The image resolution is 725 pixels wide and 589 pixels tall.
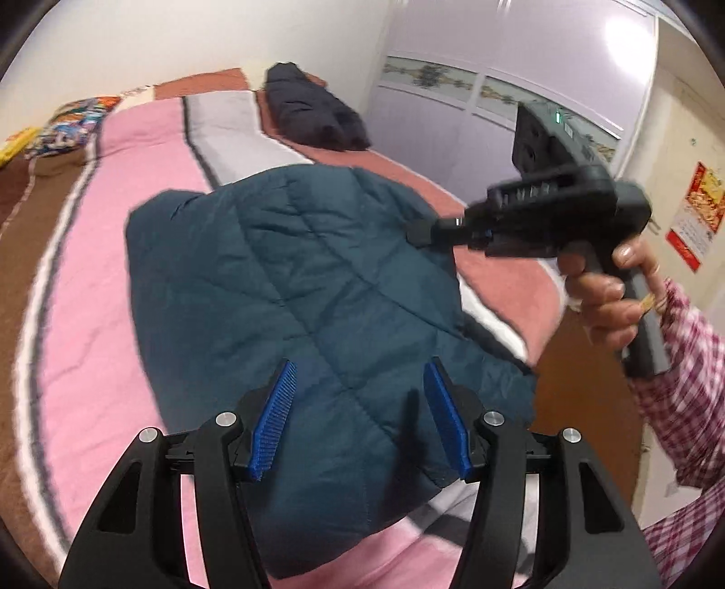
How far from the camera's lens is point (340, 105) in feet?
3.360

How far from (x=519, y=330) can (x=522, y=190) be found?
390 mm

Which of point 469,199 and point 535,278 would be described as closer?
point 535,278

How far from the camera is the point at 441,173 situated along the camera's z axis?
1.534m

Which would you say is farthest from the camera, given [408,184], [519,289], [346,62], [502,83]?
[346,62]

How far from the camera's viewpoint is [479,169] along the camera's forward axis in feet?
4.410

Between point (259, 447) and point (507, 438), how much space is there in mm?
70

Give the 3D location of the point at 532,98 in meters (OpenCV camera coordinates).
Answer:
(0.869, -1.004, 0.943)

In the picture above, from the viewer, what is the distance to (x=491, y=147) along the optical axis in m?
1.239

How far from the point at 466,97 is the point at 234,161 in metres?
1.326

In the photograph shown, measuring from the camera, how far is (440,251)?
0.182 metres

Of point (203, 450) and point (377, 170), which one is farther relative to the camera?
point (377, 170)

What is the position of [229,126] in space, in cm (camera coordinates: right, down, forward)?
(-52.9, -69.7, 90.3)

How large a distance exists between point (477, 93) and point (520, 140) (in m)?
1.490

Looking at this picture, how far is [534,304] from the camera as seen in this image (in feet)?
1.735

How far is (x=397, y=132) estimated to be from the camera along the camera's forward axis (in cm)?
164.2

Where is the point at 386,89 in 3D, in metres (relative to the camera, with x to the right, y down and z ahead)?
(0.187, -1.439, 1.552)

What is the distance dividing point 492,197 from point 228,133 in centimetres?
112.0

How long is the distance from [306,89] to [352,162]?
1.697ft

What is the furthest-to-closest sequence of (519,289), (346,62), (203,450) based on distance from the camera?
(346,62), (519,289), (203,450)

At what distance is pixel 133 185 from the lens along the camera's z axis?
472mm

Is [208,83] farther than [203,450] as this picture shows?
Yes

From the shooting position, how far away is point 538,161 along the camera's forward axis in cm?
16.2
